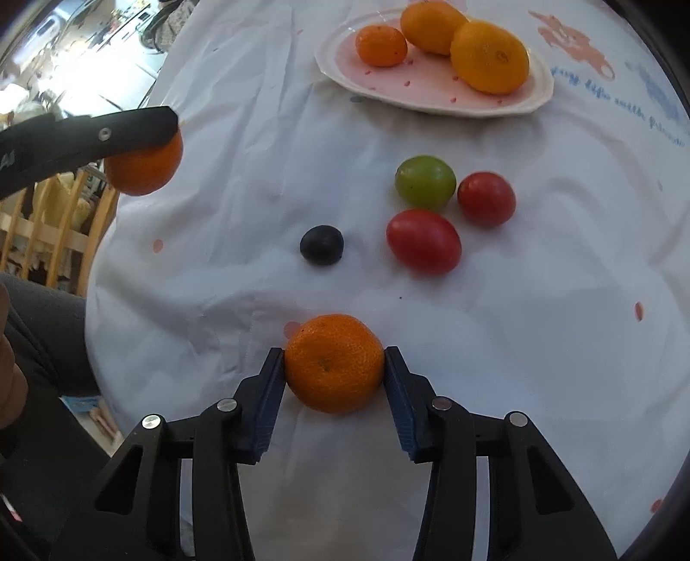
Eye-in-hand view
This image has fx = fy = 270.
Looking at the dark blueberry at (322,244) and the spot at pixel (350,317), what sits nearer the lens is the spot at pixel (350,317).
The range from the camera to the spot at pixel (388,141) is 15 centimeters.
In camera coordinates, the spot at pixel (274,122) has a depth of 17 centimeters.
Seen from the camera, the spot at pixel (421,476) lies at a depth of 10 centimeters.
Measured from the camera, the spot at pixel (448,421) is 7 centimeters away.
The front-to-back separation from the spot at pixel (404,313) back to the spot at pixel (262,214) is 3 centimeters.
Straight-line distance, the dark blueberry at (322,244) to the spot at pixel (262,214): 5 centimeters.
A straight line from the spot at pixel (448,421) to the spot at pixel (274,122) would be 21 centimeters long.
